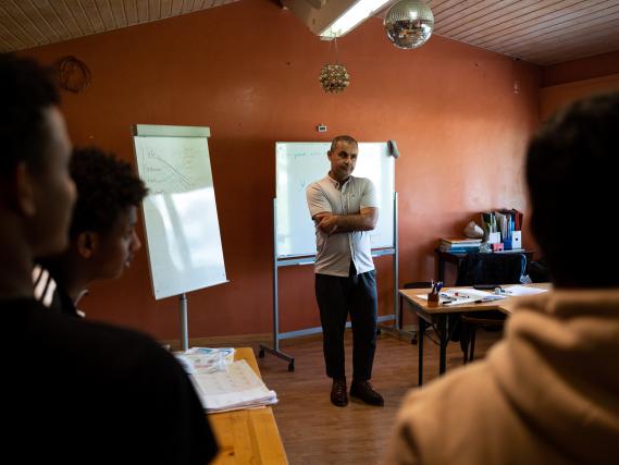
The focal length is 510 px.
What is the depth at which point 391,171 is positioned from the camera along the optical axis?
15.3ft

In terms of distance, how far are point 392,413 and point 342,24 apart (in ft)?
8.51

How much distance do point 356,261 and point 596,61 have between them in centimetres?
354

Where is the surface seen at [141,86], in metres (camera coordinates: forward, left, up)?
(4.08, 1.34, 1.17)

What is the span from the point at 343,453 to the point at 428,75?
3.67 meters

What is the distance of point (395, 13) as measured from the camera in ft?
9.28

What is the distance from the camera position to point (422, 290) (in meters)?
3.38

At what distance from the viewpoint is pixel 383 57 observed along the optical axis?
15.8ft

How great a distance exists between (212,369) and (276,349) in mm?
2538

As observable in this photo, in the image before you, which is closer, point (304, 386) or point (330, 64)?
point (304, 386)

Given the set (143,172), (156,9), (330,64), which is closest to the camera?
(143,172)

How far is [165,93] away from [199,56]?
0.43 meters

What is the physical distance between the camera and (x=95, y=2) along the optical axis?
3.16 metres

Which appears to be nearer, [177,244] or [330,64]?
[177,244]

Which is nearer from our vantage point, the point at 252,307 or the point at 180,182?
the point at 180,182

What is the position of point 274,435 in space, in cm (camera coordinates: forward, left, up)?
(140, 10, -56)

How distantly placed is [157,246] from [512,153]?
395 centimetres

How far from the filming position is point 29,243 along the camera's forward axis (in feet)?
1.72

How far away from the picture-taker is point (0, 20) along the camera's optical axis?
2.93 m

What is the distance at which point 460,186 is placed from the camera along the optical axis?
17.1 ft

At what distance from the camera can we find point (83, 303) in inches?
159

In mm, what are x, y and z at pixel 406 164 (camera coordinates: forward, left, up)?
(4995, -953, 664)

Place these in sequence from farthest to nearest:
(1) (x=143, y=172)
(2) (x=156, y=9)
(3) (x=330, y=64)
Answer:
(3) (x=330, y=64) > (2) (x=156, y=9) > (1) (x=143, y=172)
